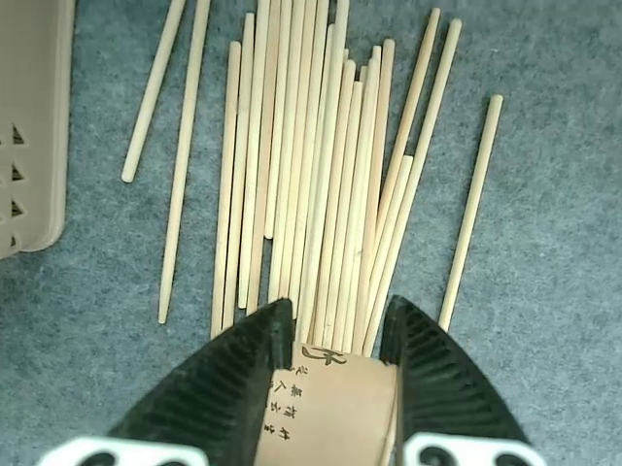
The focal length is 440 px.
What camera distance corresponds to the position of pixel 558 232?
240 millimetres

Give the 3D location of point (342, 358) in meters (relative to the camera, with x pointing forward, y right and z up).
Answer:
(0.200, 0.009, -0.057)

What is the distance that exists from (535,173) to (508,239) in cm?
3.8

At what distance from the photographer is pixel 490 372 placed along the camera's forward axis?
0.835 feet

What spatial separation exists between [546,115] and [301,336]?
173 mm

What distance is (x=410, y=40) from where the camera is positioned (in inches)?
8.64

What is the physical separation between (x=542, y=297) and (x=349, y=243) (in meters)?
0.115

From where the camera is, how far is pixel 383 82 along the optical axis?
0.218 meters

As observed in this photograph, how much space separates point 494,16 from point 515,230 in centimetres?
11.0

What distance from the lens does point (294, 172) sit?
22.4 cm

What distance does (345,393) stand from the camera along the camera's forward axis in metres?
0.186

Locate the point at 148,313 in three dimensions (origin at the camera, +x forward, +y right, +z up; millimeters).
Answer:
(241, -96, -44)

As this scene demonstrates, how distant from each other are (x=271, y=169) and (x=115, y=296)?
0.111m

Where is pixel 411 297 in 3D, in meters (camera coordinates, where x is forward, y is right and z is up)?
(0.244, 0.050, -0.036)

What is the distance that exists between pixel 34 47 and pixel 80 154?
0.054 m

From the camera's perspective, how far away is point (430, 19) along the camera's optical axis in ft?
0.706

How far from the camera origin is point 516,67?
0.732ft

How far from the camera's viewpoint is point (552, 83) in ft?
0.738
